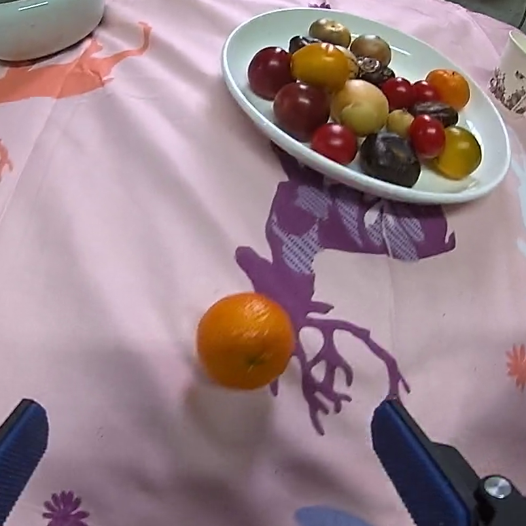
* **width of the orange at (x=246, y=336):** 45 millimetres.
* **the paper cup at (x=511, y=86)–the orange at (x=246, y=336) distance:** 398 millimetres.
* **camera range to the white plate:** 313 millimetres.
